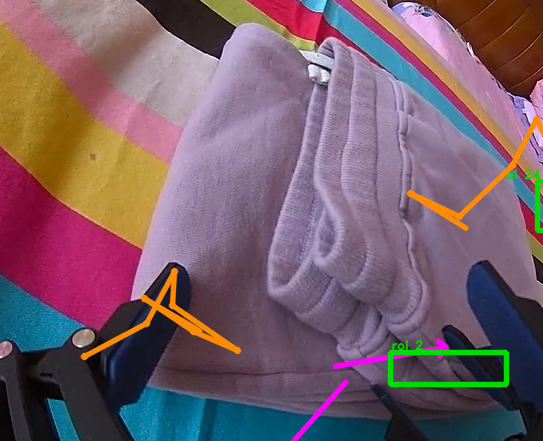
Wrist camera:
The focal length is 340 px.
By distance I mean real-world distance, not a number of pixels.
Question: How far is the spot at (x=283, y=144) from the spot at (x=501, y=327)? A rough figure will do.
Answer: around 128 mm

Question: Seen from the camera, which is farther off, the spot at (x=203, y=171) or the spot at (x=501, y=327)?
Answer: the spot at (x=203, y=171)

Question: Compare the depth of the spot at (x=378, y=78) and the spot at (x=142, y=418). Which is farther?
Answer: the spot at (x=378, y=78)

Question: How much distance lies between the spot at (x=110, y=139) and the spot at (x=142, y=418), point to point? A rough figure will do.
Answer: around 128 mm

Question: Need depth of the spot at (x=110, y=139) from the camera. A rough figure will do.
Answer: around 149 mm

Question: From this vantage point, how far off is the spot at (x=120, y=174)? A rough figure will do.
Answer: around 148 mm

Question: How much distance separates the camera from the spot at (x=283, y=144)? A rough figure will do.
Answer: around 167 mm

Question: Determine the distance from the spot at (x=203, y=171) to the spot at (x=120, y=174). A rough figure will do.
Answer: around 42 mm

